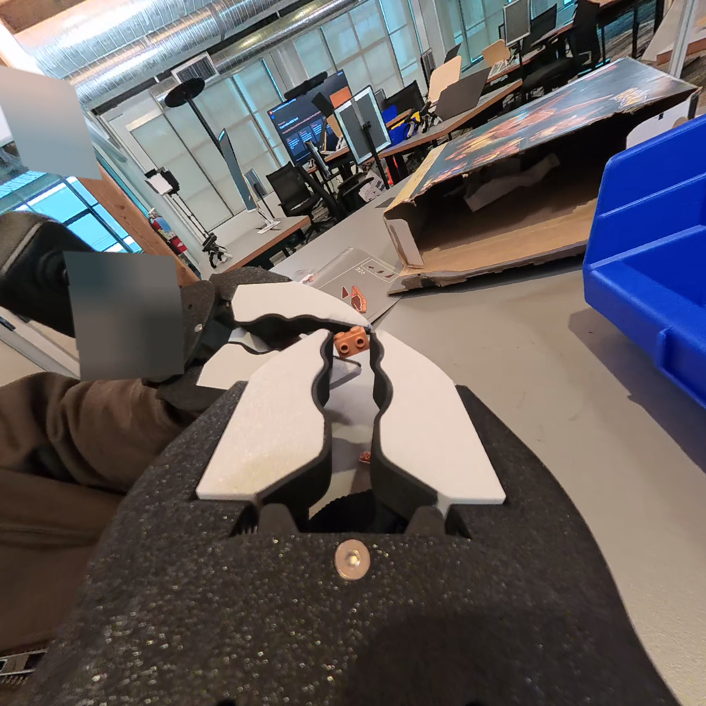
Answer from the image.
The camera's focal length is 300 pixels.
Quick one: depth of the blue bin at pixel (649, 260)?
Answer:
6.4 in
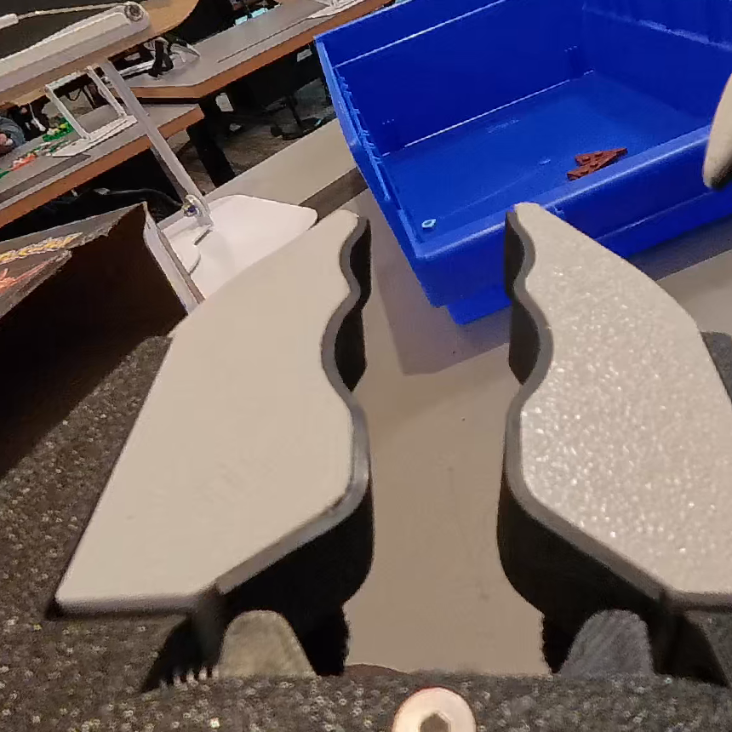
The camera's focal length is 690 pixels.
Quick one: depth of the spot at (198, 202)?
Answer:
20.5 in
